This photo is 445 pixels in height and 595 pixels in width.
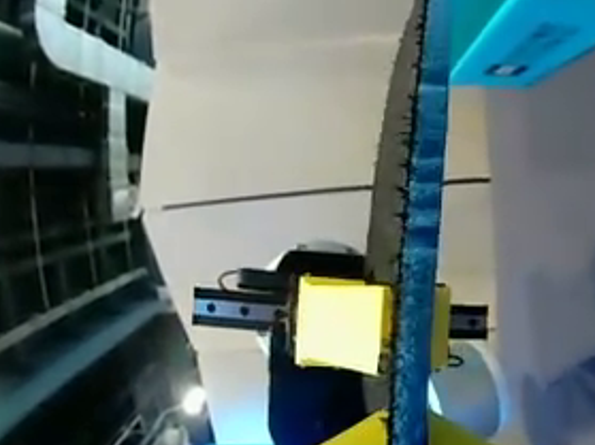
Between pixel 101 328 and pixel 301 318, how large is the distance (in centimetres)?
590.3

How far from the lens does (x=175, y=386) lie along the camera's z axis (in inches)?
252.53

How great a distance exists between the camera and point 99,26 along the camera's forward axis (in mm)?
4934

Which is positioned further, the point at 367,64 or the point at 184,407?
the point at 184,407

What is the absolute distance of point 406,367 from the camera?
0.249 ft

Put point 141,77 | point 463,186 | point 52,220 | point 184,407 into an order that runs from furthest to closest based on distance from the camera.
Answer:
point 184,407 → point 141,77 → point 52,220 → point 463,186

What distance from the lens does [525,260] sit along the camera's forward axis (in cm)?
70.2

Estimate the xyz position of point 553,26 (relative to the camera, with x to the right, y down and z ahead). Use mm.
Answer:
(244, -205, 367)

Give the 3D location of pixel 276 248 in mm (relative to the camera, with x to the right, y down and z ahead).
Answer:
(-86, 100, 1788)

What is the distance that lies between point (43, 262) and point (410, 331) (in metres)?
5.430

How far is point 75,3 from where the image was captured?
14.448 ft

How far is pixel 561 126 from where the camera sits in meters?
0.518

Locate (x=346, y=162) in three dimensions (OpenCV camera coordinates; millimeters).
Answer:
(182, -226, 1685)

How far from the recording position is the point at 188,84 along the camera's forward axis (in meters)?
1.827

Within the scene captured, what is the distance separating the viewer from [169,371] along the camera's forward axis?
6.375 meters

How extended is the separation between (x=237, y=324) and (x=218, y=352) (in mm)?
2022

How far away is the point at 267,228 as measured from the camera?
1763 millimetres

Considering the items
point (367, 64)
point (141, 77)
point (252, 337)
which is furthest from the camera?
point (141, 77)

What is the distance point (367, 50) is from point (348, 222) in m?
0.713

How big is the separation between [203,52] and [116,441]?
16.946ft

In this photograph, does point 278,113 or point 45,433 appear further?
point 45,433

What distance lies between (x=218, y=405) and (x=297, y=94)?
59.57 inches

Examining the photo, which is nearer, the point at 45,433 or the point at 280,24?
the point at 280,24
